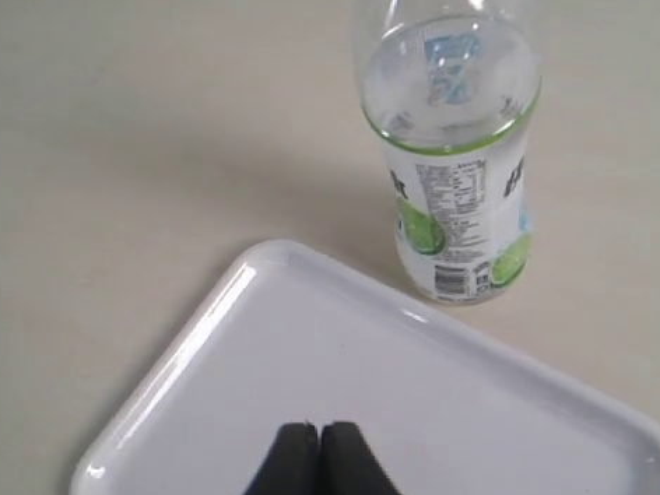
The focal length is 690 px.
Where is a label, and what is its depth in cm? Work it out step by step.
Pixel: (464, 227)
Opposite edges: (398, 224), (526, 207)
Size in the image = sqrt((526 - 398)^2 + (224 - 207)^2) = 129 px
True size ≈ 6.1 cm
Depth = focal length * true size / size in the image = 690 * 6.1 / 129 = 32.6 cm
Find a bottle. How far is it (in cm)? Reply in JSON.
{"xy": [446, 59], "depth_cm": 24.0}
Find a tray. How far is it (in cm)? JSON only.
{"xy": [508, 456], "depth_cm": 34.2}
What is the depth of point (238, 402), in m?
0.390
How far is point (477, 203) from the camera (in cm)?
30.2
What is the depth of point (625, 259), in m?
0.376
